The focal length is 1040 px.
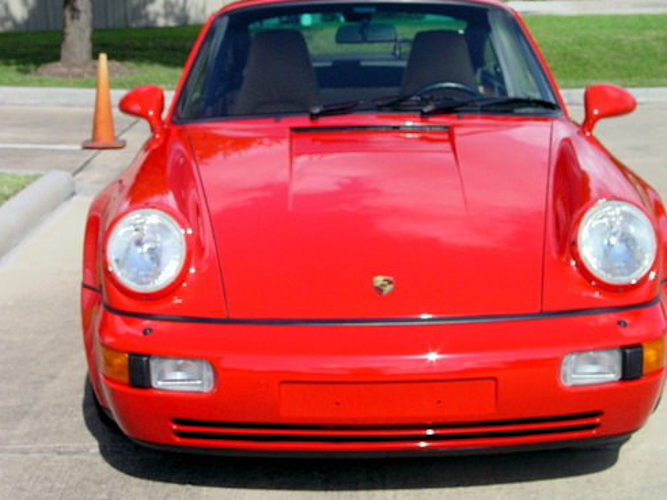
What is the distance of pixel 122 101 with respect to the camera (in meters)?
4.24

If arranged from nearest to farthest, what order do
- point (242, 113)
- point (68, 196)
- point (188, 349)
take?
point (188, 349)
point (242, 113)
point (68, 196)

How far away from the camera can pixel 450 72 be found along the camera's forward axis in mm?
4108

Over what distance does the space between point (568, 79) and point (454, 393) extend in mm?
10984

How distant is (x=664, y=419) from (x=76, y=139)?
7.10m

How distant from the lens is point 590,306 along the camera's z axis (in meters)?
2.77

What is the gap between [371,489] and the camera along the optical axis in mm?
3059

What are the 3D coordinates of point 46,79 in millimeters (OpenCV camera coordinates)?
(-3578, -2129, 13077)

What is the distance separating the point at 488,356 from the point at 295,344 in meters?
0.50

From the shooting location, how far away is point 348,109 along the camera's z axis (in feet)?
12.5

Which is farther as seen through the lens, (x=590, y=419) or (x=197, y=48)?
(x=197, y=48)

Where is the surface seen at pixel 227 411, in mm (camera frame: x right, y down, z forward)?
(-276, 419, 2720)

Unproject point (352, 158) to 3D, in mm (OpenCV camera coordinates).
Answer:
(61, -296, 3355)

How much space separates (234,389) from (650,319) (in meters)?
1.12

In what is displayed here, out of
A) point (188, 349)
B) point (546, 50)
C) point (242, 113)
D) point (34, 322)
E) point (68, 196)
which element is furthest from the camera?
point (546, 50)

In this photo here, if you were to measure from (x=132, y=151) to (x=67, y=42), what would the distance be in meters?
5.62

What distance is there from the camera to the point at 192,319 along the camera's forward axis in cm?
277

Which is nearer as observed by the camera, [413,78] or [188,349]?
[188,349]

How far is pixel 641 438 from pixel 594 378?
798mm

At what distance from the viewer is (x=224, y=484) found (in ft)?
10.2

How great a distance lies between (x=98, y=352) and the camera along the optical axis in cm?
290

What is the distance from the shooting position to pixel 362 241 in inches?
115

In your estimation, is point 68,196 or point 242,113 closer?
point 242,113
